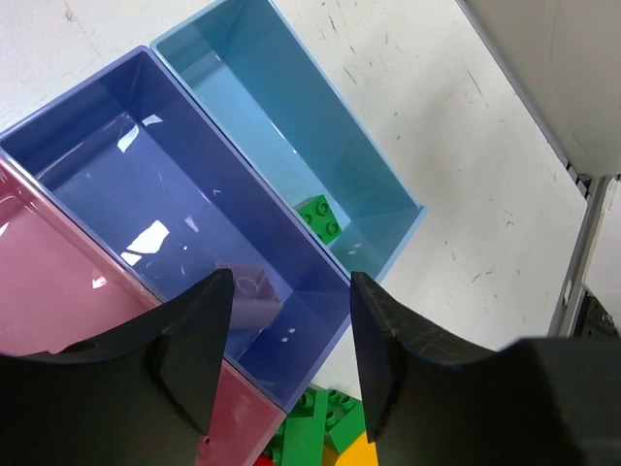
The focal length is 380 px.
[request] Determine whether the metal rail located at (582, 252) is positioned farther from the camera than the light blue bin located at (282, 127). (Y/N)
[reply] Y
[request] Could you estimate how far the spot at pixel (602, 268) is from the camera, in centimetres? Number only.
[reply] 51.3
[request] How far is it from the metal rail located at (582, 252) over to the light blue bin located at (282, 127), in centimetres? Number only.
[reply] 45.8
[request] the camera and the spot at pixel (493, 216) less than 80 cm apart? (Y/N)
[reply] Y
